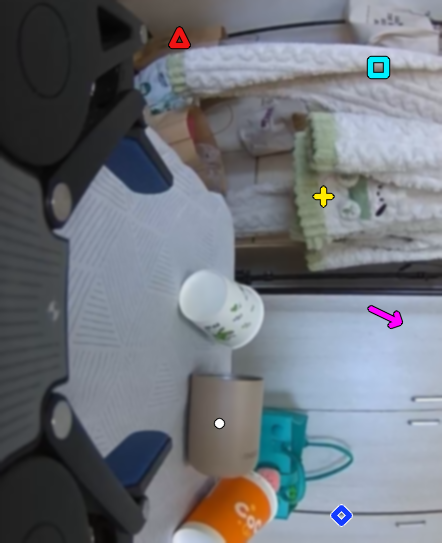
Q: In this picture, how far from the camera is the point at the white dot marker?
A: Approximately 331 mm.
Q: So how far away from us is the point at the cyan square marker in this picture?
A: Approximately 711 mm.
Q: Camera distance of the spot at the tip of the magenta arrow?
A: 964 mm, roughly.
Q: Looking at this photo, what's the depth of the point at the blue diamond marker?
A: Around 925 mm.
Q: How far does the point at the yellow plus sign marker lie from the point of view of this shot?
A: It's about 752 mm away.
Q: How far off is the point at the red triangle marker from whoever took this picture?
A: 1119 mm from the camera.
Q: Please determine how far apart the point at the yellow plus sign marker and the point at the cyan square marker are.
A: I'd say 356 mm.
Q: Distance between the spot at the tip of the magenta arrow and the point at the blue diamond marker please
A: Best guess: 637 mm.
